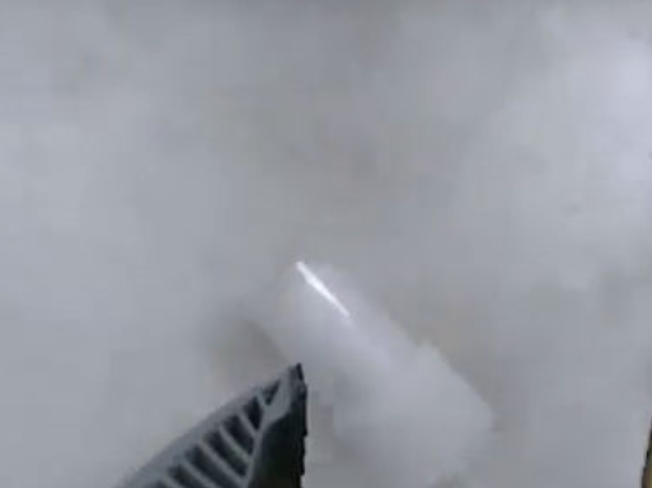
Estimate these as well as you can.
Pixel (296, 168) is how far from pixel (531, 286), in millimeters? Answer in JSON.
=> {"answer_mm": 52}
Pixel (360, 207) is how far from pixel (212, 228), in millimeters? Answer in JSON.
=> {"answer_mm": 28}
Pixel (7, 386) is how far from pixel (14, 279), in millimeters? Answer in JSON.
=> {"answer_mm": 19}
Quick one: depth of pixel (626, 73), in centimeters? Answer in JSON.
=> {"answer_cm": 16.4}
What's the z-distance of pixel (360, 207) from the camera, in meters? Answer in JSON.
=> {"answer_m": 0.152}
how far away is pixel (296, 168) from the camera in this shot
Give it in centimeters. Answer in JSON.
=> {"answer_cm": 15.1}
